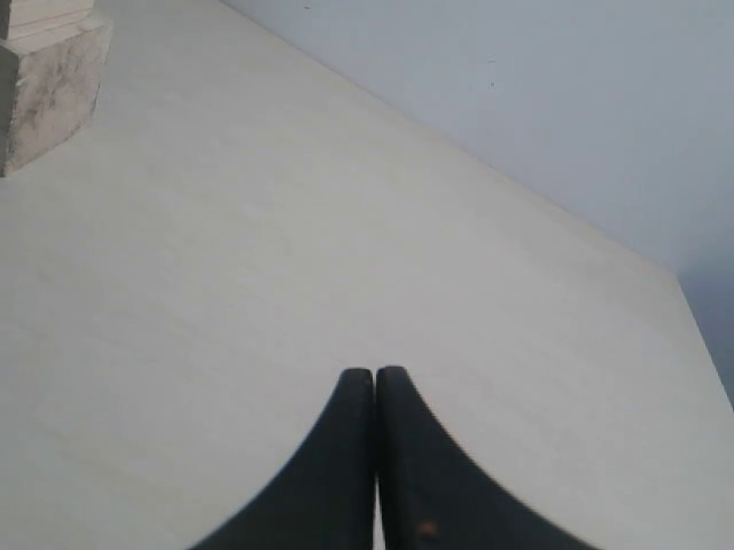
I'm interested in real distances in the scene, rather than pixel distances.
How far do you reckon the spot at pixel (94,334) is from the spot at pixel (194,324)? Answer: Roughly 5.0 centimeters
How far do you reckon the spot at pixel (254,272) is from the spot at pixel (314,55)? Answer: Roughly 34.0 centimeters
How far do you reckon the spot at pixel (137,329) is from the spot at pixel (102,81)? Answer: Roughly 21.7 centimeters
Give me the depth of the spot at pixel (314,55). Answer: Roughly 61.3 centimeters
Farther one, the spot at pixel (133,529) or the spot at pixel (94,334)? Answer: The spot at pixel (94,334)
